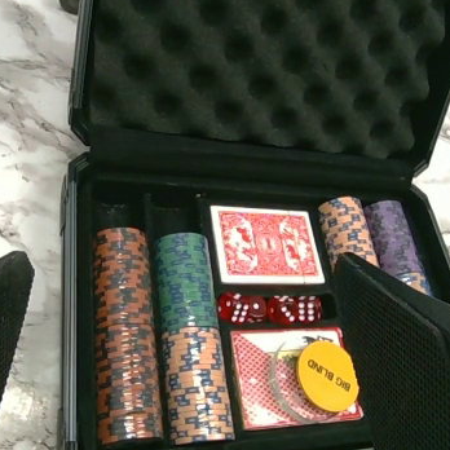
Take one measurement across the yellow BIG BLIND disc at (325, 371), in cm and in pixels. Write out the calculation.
Physical span ≈ 4.6 cm
Opposite edges: (318, 342), (335, 411)
Span in the image = sqrt((335 - 318)^2 + (411 - 342)^2) = 71 px
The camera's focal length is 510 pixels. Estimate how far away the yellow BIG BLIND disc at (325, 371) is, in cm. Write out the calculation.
Distance from the camera = focal length * physical span / span in the image = 510 * 4.6 / 71 = 33.0 cm
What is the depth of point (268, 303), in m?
0.38
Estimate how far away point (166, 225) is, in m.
0.39
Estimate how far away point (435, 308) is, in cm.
9.8
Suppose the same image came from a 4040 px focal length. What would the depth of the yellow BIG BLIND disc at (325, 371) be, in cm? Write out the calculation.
Distance from the camera = focal length * physical span / span in the image = 4040 * 4.6 / 71 = 261.7 cm
